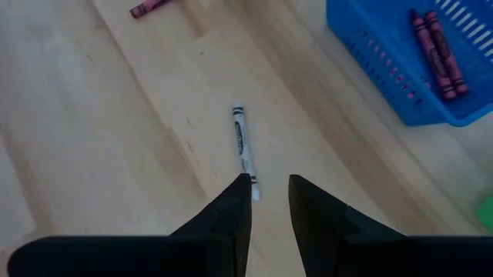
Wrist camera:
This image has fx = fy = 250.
1. Told to pick the object farther left in the photo, which should the robot choose: the reddish crayon located at (435, 28) or the white crayon located at (239, 111)?
The white crayon.
2. Someone sharing the camera's viewpoint is told to glance toward the reddish crayon located at (435, 28). With 12 o'clock straight ahead, should they glance nearer 3 o'clock or 9 o'clock?
3 o'clock.
